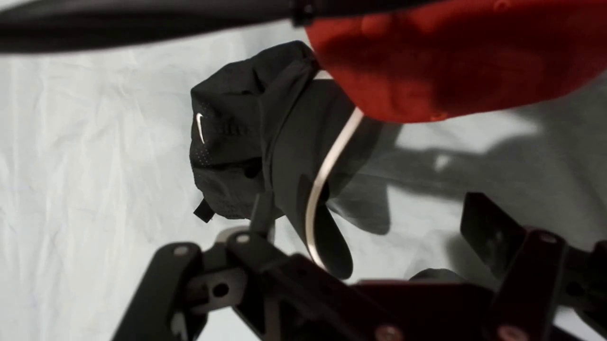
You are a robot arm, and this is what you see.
For the red cap near (450, 62) and point (23, 301), whose distance to the camera is larger?
That's point (23, 301).

Please tell me whether point (368, 299) or point (226, 221) is farther from the camera.
Point (226, 221), by depth.

Camera distance of point (22, 191)? Measure in cm.
Its depth is about 52.5 centimetres.

Please report the distance between the lens and point (227, 34). Measure in cm.
I'd say 33.5 centimetres.

What's the camera's distance to point (96, 69)? Measure in cm.
The depth is 41.8 centimetres.

